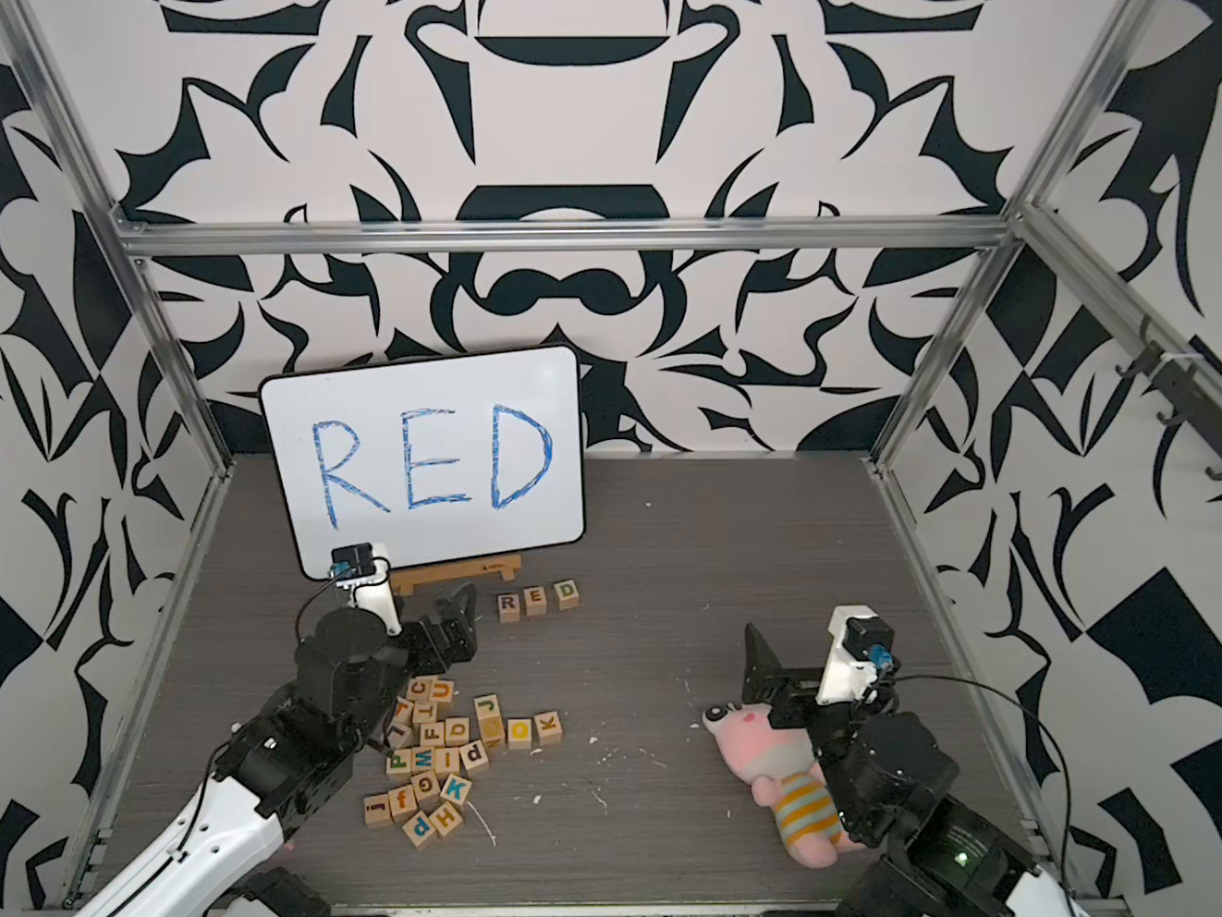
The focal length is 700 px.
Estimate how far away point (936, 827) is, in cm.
56.2
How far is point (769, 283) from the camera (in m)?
1.02
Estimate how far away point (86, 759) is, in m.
0.90
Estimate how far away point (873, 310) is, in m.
1.06
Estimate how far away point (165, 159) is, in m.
0.88
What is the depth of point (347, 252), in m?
0.98
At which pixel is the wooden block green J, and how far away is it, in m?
(486, 707), 0.906 m
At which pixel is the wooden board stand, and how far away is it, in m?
(507, 568), 1.037 m
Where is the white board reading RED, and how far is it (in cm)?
(408, 465), 95.3 cm
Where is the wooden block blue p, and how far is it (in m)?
(419, 826), 0.818 m
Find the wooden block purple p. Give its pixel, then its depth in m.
(474, 758), 0.866 m
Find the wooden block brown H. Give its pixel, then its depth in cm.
(445, 818), 81.9 cm
